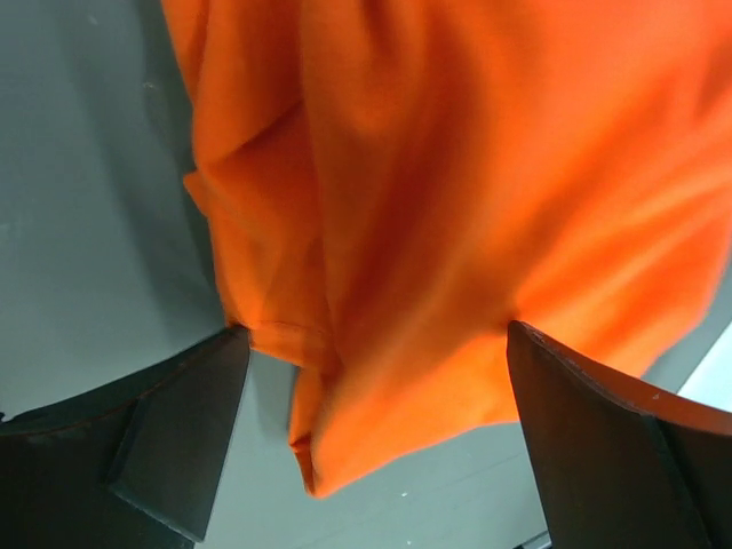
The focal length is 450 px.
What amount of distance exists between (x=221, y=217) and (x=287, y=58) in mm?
43

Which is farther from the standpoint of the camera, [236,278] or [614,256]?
[614,256]

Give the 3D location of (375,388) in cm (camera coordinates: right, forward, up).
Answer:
(0.1, 14.8, -3.7)

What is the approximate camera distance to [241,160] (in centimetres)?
10.9

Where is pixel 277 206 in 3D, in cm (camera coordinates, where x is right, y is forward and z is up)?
(-2.5, 11.6, 1.8)

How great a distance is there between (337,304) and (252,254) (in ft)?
0.097

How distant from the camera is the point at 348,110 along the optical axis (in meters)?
0.104

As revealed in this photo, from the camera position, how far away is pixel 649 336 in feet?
0.592

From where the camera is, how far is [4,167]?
0.098 metres

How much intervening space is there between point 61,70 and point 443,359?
0.130m

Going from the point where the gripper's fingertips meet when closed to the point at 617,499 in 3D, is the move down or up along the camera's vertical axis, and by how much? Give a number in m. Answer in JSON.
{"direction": "down", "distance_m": 0.021}

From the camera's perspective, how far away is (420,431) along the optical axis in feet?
0.606

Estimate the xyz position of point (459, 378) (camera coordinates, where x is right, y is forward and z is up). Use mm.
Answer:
(33, 170, -39)

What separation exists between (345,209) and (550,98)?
59 millimetres

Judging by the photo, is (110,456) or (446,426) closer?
(110,456)

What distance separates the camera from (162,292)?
13.1cm

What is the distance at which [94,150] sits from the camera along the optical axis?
0.104 m

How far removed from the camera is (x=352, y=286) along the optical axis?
133mm

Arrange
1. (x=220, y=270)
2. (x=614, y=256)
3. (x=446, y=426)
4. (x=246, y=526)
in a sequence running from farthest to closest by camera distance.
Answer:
1. (x=246, y=526)
2. (x=446, y=426)
3. (x=614, y=256)
4. (x=220, y=270)

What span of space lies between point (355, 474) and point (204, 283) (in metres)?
0.103

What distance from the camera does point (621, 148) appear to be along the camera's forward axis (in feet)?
0.439

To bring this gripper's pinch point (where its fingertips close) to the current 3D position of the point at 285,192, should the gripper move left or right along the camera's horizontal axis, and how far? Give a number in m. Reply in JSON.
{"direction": "left", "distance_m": 0.023}

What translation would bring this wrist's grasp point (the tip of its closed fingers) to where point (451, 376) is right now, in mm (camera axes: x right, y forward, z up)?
(28, 16, -19)

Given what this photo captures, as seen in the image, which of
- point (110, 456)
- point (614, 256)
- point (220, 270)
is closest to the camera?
point (110, 456)

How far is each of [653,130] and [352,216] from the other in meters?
0.096

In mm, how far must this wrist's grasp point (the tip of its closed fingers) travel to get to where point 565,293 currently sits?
67

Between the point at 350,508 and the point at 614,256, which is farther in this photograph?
the point at 350,508
